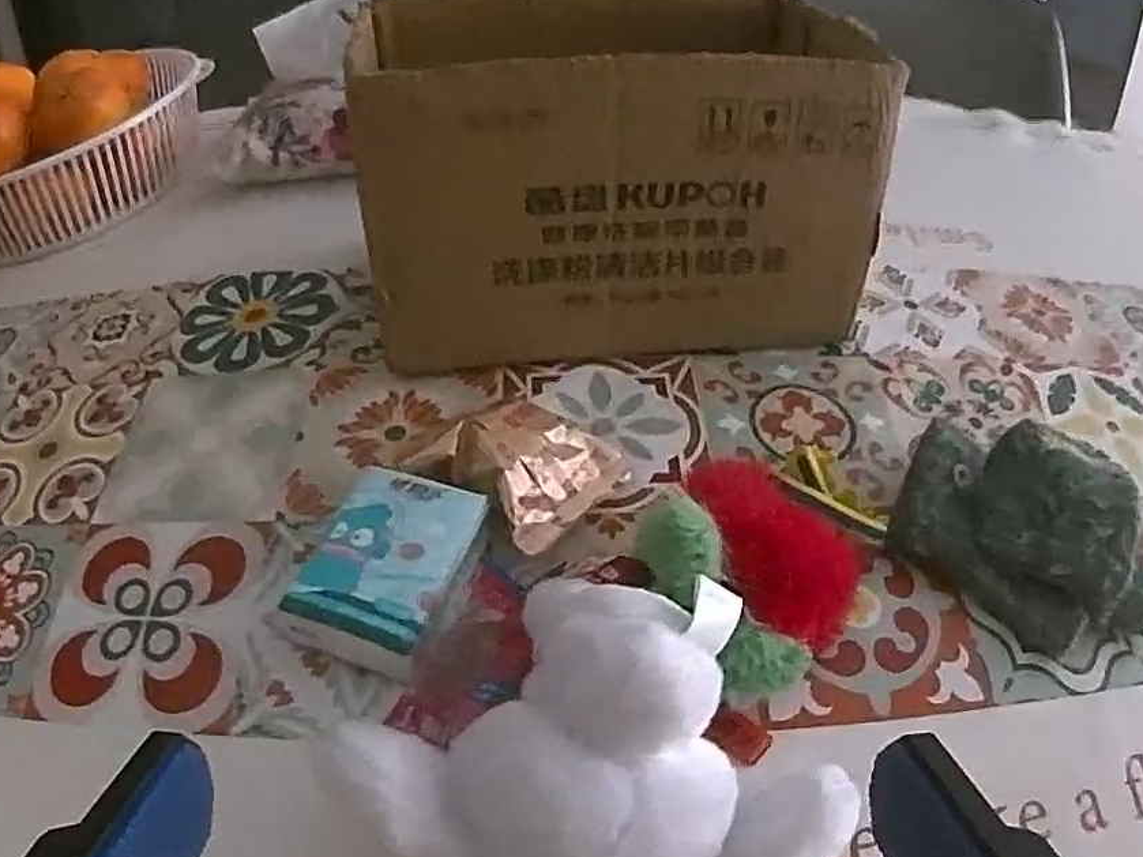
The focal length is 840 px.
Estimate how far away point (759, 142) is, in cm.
31.6
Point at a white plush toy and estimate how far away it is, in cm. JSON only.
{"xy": [605, 781], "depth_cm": 20.4}
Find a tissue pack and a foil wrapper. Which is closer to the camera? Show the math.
Tissue pack: at (387, 583), depth ~ 28.6 cm
Foil wrapper: at (551, 468), depth ~ 32.6 cm
Compare the depths: 28.6 < 32.6
Closer to the camera: tissue pack
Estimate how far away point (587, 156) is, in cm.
31.6
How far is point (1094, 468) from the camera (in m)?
0.298
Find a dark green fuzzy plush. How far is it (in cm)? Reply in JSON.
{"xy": [1027, 536], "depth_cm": 29.5}
